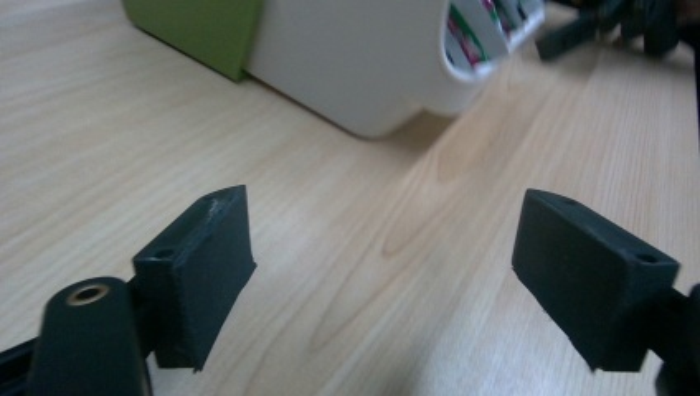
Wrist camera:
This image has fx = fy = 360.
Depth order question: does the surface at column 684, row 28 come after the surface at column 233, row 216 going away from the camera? yes
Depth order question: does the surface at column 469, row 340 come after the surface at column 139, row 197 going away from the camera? no
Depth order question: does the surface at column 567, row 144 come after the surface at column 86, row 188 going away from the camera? yes
